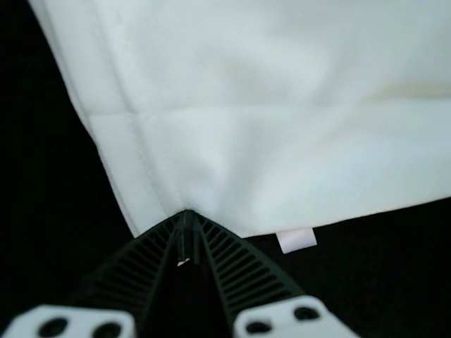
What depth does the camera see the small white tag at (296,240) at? About 16 cm.
